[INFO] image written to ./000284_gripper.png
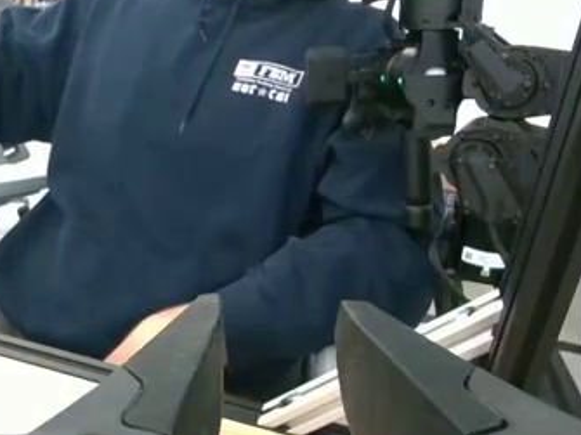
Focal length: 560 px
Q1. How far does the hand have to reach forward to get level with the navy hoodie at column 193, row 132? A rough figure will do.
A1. The along-axis distance from the fingertips to the navy hoodie at column 193, row 132 works out to 426 millimeters.

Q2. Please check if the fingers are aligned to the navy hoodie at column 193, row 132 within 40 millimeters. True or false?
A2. False.

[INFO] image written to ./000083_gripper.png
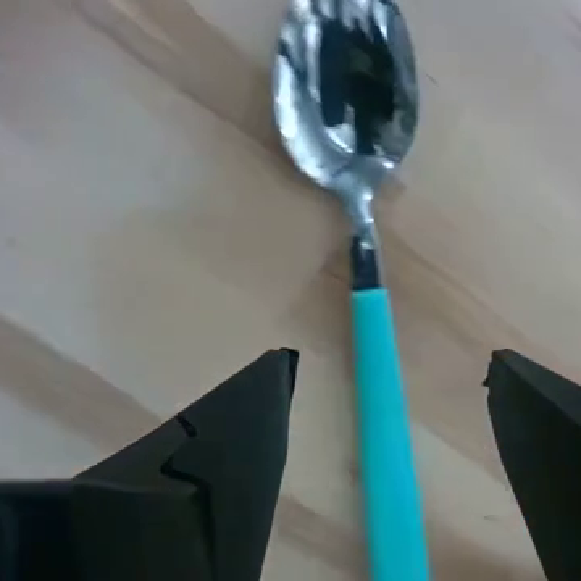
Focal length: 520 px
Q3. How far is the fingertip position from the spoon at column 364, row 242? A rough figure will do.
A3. The distance from the fingertips to the spoon at column 364, row 242 is 55 millimeters.

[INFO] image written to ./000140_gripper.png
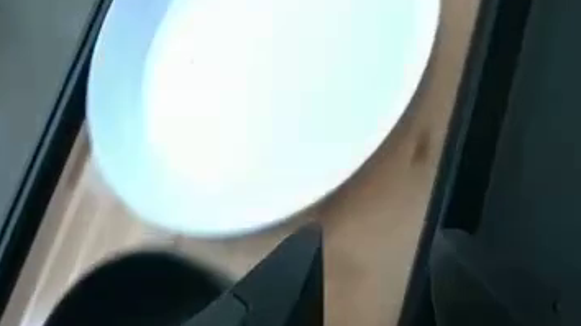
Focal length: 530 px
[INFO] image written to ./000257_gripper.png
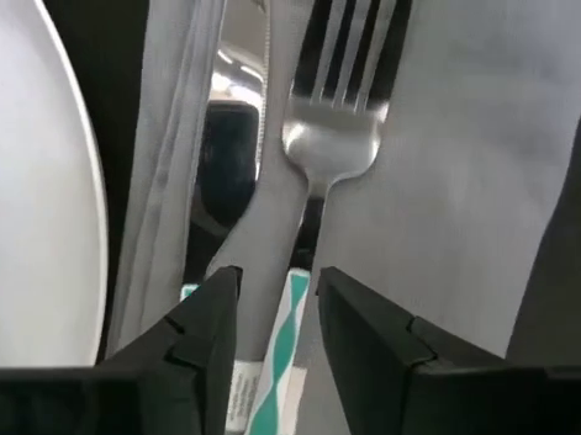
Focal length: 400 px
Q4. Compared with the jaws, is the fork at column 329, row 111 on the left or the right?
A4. The fork at column 329, row 111 is positioned to the gripper's right.

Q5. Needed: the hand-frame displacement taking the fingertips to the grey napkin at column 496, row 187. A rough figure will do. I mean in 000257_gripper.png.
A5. The fingertips will meet the grey napkin at column 496, row 187 after a gripper-frame move of 60 millimeters right, 25 millimeters up and 15 millimeters forward.

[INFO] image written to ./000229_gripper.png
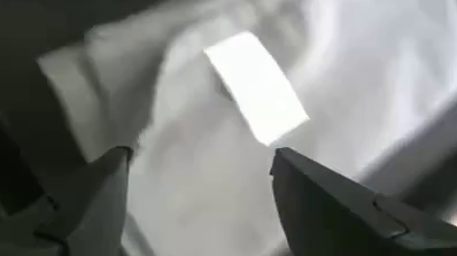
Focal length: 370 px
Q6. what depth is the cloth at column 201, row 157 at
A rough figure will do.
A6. In this image, the depth of the cloth at column 201, row 157 is roughly 164 millimeters.

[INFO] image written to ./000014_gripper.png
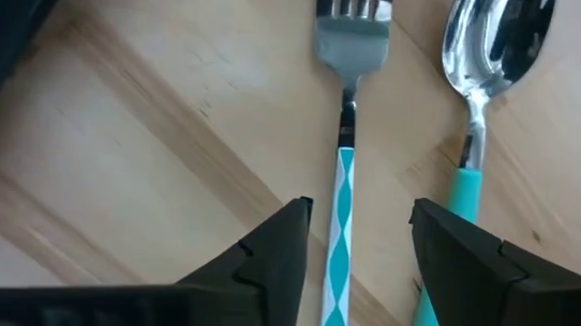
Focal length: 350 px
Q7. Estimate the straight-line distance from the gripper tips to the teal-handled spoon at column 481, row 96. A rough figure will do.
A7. The Euclidean distance from the gripper fingertips to the teal-handled spoon at column 481, row 96 is 69 millimeters.

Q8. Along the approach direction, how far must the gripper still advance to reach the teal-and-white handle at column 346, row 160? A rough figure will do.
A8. Along the tool axis, the teal-and-white handle at column 346, row 160 sits beyond the tool tip by 35 millimeters.

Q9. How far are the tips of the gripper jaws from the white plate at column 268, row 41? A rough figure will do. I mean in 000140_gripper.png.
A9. Measured at the fingertips, my distance to the white plate at column 268, row 41 is 327 millimeters.

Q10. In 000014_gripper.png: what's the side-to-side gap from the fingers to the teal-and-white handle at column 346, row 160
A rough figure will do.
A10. The off-center distance of the teal-and-white handle at column 346, row 160 from the gripper centerline is 6 millimeters left.

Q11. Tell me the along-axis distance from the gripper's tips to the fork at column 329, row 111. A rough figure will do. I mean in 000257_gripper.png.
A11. Ignoring sideways offset, the fork at column 329, row 111 is ahead of the fingertips along the gripper's axis by 27 millimeters.

